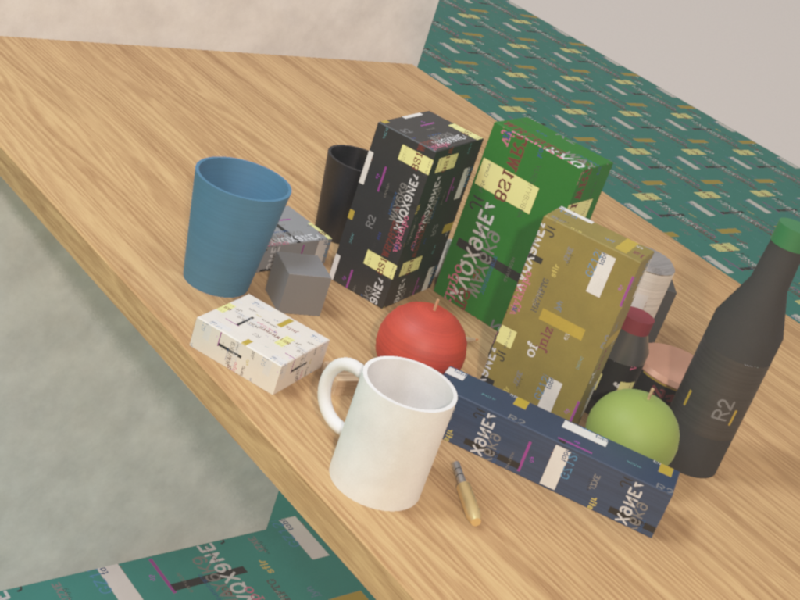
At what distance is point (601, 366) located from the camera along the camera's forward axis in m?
1.08

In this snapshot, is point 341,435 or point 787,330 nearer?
point 341,435

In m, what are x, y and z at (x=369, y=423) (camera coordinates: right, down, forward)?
(-0.022, 0.086, 0.899)

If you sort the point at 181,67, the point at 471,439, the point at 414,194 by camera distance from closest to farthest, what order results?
the point at 471,439 → the point at 414,194 → the point at 181,67

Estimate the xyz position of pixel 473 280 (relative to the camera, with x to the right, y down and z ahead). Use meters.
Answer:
(0.070, -0.018, 1.242)

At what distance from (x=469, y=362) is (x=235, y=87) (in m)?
0.62

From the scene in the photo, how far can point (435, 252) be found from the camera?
1.25 metres

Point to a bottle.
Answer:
(734,357)

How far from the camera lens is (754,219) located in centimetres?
495.0

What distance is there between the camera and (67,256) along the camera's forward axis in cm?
176.1

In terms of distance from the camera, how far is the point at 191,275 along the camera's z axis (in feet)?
3.69

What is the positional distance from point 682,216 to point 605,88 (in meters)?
1.50

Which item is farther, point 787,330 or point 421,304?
point 787,330

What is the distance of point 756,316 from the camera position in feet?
3.42

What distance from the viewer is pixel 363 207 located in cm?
118.7

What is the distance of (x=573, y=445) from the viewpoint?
3.281 feet

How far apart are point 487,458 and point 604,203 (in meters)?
0.72

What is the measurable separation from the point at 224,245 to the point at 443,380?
26.4 cm
